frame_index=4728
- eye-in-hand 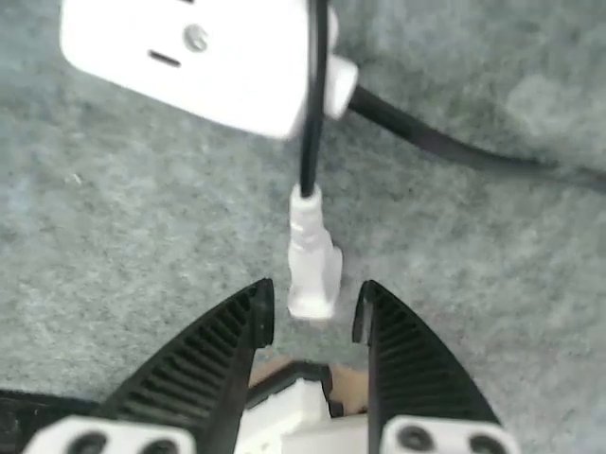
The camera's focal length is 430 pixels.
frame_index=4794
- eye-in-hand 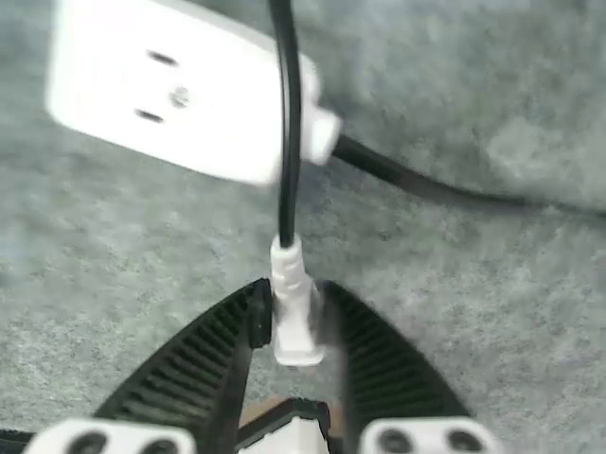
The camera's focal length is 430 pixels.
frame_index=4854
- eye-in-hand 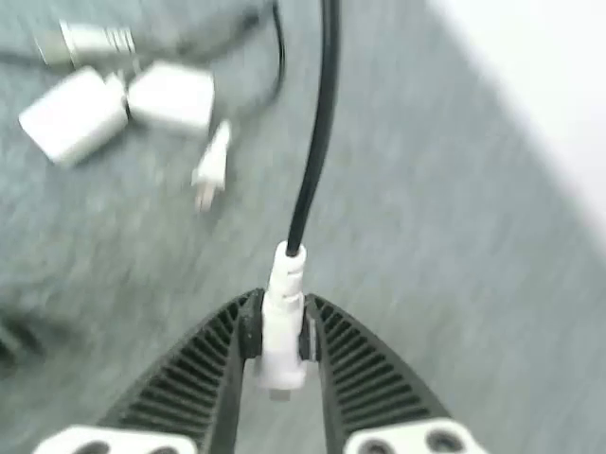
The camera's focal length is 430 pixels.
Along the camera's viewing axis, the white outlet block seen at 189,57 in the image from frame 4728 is 82 millimeters out.
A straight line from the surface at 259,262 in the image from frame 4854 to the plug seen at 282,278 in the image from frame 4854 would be 159 millimeters long.
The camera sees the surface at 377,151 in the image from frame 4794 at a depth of 111 millimeters.
